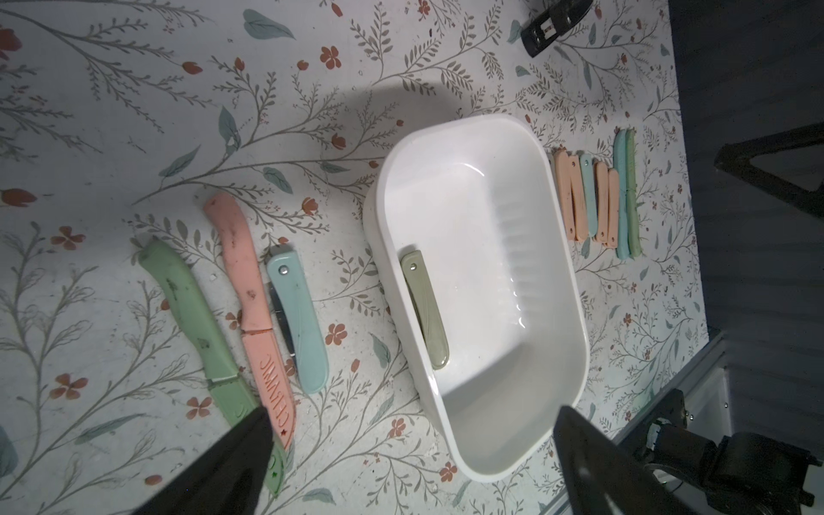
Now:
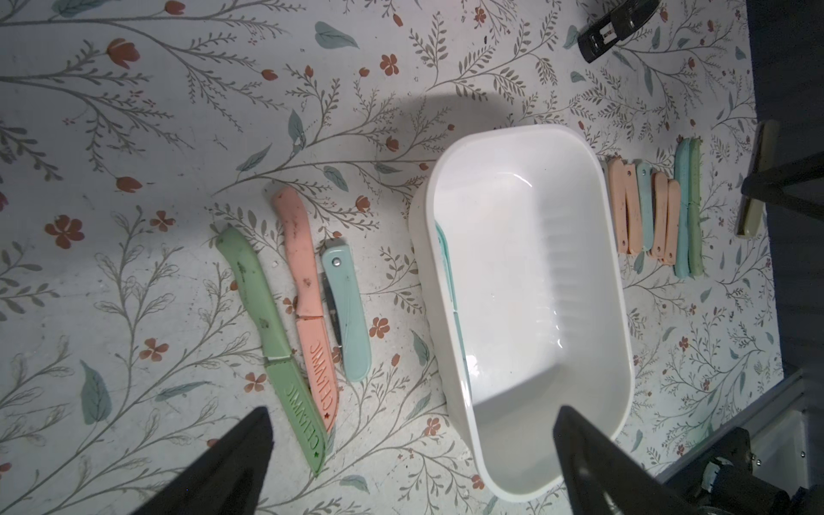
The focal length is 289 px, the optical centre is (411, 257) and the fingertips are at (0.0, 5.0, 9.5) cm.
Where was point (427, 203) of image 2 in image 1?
[378, 201]
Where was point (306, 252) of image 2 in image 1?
[248, 262]
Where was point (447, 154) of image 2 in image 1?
[397, 149]
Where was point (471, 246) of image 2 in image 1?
[430, 239]
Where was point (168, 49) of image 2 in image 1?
[60, 36]
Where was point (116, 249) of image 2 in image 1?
[8, 274]
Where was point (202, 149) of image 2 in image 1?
[114, 153]
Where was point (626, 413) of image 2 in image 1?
[582, 387]
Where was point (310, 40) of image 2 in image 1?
[238, 29]
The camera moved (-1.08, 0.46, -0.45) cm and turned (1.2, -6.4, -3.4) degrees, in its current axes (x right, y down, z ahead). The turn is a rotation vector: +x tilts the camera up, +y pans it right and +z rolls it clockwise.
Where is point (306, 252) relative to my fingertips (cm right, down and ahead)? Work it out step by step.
Same point in image 1: (248, 262)
Lens distortion: small
Without the rotation = (248, 262) rotated by (-1.2, 6.4, 3.4) degrees = (288, 259)
Shift in x = 288 - 306 = -18 px
Pixels from centre = 288 - 411 = -123 px
Depth = (focal length * move right - pixels from centre * move ahead) / shift = (289 * (-1.08) - (-123) * (-0.45)) / (-18) = (-312.12 - 55.35) / (-18) = -367.47 / (-18) = 20.4 cm
Right of the camera = (x - centre x) * depth / focal length = (306 - 411) * 20.4 / 289 = -7.4 cm
Down from the camera = (y - centre y) * depth / focal length = (252 - 257) * 20.4 / 289 = -0.4 cm
Offset = (right, down, depth) - fingertips = (-7.4, -0.4, 20.4) - (0.0, 5.0, 9.5) = (-7.4, -5.4, 10.9) cm
Would closing now pinch that exact spot? no
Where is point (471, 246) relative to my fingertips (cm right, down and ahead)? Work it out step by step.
Same point in image 1: (430, 239)
Lens distortion: small
Without the rotation = (430, 239) rotated by (-1.2, 6.4, 3.4) degrees = (464, 247)
Shift in x = 464 - 471 = -7 px, too small to triangulate
Depth: about 25.8 cm
Right of the camera = (x - centre x) * depth / focal length = (471 - 411) * 25.8 / 289 = 5.4 cm
Down from the camera = (y - centre y) * depth / focal length = (246 - 257) * 25.8 / 289 = -1.0 cm
Offset = (right, down, depth) - fingertips = (5.4, -1.0, 25.8) - (0.0, 5.0, 9.5) = (5.4, -6.0, 16.3) cm
Would closing now pinch that exact spot? no
